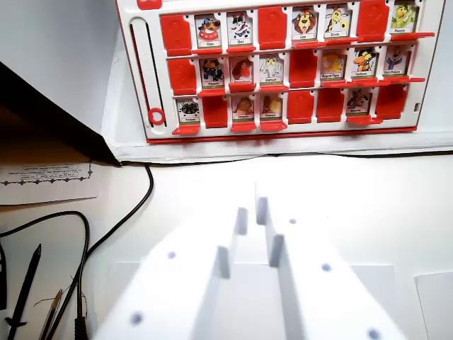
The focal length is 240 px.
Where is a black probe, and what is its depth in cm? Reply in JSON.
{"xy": [24, 291], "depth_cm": 26.6}
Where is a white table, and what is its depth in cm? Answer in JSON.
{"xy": [368, 198], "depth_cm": 27.8}
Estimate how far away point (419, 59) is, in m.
0.25
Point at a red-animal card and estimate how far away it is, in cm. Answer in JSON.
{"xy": [241, 72], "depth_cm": 26.9}
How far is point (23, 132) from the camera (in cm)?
33.8
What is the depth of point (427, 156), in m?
0.29
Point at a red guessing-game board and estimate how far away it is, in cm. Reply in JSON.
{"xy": [284, 131], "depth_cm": 28.7}
